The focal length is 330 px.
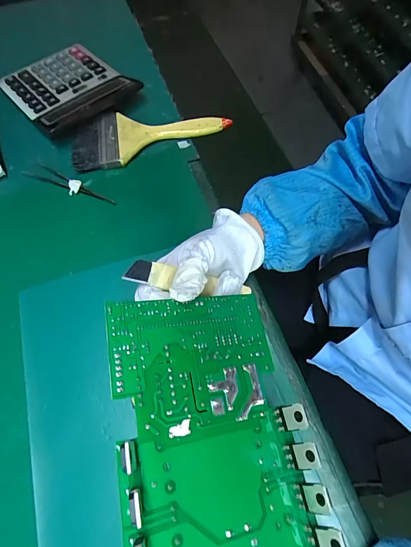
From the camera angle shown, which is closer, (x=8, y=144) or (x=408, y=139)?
(x=408, y=139)

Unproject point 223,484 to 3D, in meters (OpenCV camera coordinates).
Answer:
(0.011, 0.128, 0.206)

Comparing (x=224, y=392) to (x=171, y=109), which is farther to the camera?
(x=171, y=109)

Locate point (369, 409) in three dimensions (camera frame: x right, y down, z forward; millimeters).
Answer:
(188, 156, 388)

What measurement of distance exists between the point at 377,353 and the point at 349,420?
3.42 inches

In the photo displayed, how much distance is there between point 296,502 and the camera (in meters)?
0.21

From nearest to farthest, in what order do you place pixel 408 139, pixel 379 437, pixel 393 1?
pixel 408 139, pixel 379 437, pixel 393 1

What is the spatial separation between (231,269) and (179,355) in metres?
0.11

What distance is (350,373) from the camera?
41.7cm

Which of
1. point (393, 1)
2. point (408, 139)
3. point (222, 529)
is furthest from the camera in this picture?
point (393, 1)

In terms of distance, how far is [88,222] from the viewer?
406mm

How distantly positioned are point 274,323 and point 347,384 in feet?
0.46

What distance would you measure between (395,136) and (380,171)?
0.154 feet

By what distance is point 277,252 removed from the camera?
0.35 metres

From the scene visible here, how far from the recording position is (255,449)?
0.726 feet

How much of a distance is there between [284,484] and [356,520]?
0.10 m

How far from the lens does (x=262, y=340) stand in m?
0.25

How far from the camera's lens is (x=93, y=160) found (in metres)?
0.43

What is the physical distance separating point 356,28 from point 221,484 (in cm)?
159.5

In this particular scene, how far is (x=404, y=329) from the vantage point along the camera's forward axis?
0.29m

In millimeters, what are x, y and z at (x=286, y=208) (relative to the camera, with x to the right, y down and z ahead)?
(81, -65, 331)

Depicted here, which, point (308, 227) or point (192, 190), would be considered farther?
point (192, 190)

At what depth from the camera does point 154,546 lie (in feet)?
0.60
